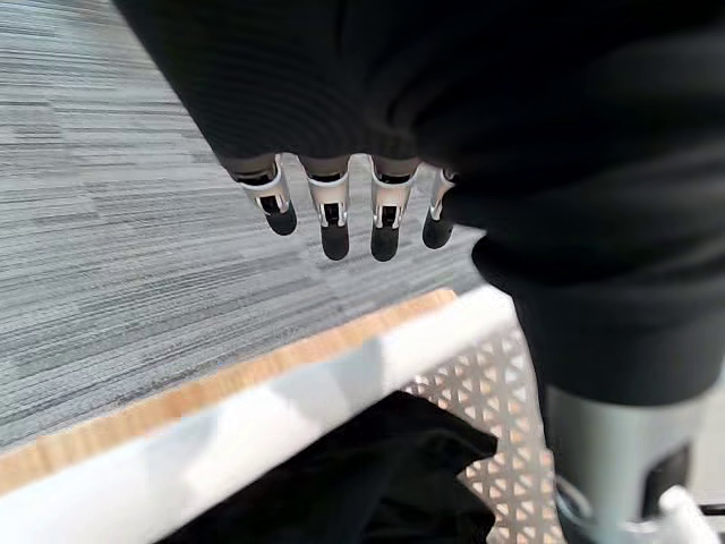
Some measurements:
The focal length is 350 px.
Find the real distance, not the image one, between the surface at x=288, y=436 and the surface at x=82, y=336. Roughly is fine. about 0.49 metres
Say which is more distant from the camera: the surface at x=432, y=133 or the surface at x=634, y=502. the surface at x=634, y=502
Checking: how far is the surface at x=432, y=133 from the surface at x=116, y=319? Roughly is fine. about 0.58 metres
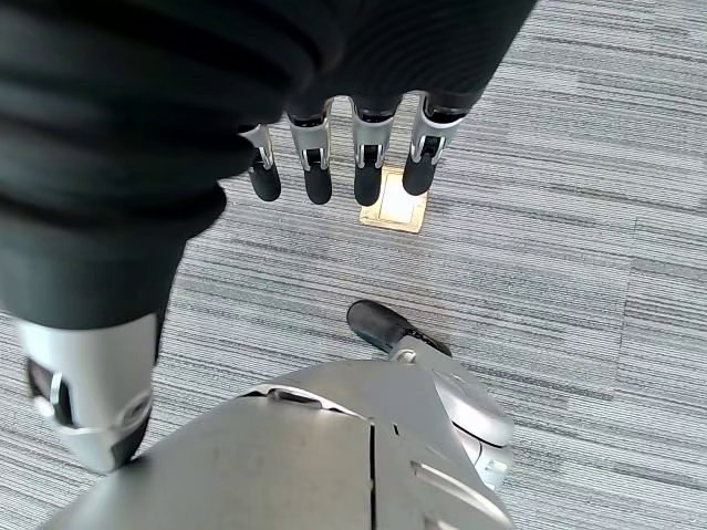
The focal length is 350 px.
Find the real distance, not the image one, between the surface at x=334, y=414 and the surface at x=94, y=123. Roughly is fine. about 0.11 metres
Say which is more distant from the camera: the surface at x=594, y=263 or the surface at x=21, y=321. the surface at x=594, y=263
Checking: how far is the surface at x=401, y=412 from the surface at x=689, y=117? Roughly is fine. about 0.75 metres
